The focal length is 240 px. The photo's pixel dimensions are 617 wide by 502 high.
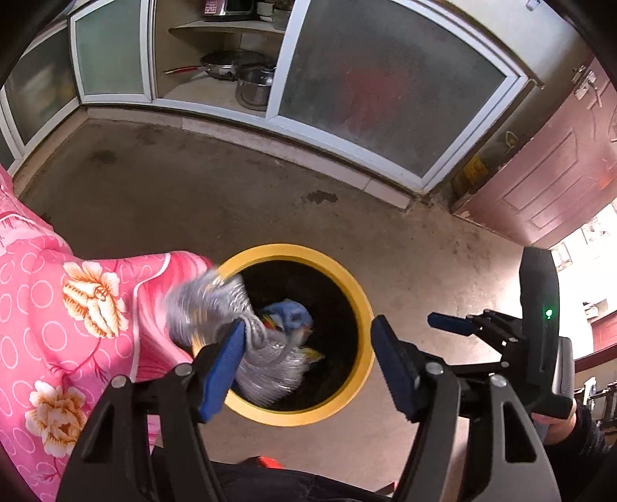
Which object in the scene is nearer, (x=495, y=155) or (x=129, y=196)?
(x=129, y=196)

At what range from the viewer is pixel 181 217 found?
63.9 centimetres

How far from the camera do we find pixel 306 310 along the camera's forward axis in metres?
0.50

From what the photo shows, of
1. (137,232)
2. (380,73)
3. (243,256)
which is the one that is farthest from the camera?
(137,232)

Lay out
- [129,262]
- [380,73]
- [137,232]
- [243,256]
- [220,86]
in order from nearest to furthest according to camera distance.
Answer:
1. [129,262]
2. [243,256]
3. [380,73]
4. [137,232]
5. [220,86]

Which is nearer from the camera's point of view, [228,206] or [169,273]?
[169,273]

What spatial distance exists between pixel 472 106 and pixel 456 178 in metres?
0.72

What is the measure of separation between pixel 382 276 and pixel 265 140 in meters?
0.63

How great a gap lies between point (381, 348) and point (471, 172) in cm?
125.8

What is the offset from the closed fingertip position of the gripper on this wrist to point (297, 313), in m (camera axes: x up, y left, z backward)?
(-0.070, 0.023, -0.352)

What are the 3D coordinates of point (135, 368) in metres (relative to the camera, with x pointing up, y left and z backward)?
(-0.065, 0.106, -0.106)

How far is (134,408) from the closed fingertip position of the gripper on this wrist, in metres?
0.10

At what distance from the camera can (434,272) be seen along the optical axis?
0.81 m

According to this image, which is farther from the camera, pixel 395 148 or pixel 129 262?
pixel 395 148

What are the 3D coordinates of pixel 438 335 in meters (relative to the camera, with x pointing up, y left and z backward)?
(-0.250, -0.449, -0.705)

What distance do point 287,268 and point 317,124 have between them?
21.16 inches

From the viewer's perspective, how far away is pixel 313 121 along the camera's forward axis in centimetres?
67.8

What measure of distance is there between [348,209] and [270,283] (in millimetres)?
490

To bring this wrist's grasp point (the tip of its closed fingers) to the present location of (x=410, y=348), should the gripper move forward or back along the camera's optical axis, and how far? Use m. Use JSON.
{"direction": "back", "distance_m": 0.042}

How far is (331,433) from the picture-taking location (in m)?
0.50

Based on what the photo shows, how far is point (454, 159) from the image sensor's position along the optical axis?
60.3 centimetres

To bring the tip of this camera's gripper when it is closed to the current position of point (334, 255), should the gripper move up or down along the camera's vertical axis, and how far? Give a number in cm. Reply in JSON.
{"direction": "up", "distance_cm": 5.7}

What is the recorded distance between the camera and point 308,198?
2.604ft

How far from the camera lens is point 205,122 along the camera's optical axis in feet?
2.44

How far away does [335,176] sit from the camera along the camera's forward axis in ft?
2.81

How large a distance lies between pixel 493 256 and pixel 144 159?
1.71 m

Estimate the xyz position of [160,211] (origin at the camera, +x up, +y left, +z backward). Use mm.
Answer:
(159, 461, -627)
